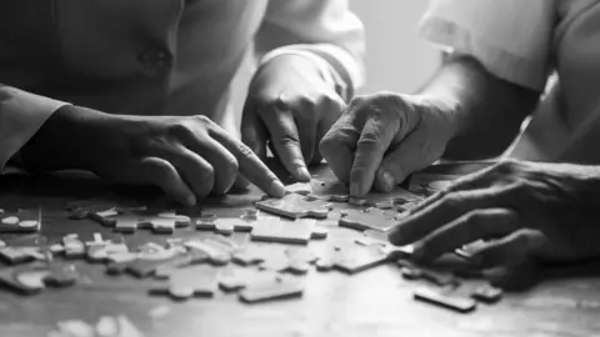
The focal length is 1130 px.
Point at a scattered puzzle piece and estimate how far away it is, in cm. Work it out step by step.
Position in the image: (141, 220)
Opposite edges: (90, 216), (190, 221)
Apparent span = sqrt((190 - 90)**2 + (221 - 216)**2) = 100 px
Physical span ~ 6.4 cm
Distance from the camera = focal length * physical span / apparent span = 1130 * 6.4 / 100 = 72.3 cm
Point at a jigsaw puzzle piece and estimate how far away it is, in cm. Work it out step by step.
Position in the image: (296, 206)
Opposite edges: (256, 205), (331, 207)
Apparent span = sqrt((331 - 256)**2 + (207 - 205)**2) = 75 px
Physical span ~ 5.1 cm
Distance from the camera = focal length * physical span / apparent span = 1130 * 5.1 / 75 = 76.8 cm
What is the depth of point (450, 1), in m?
0.990
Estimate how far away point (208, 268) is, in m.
0.645
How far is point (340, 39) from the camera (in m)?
1.086
